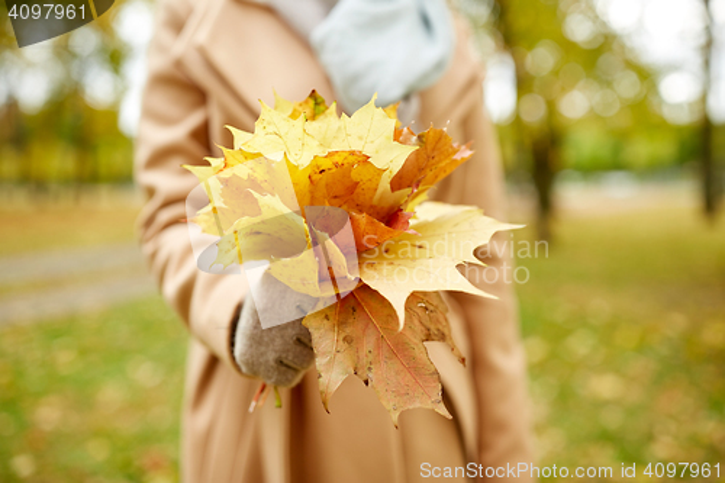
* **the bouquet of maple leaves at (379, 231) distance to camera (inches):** 16.9
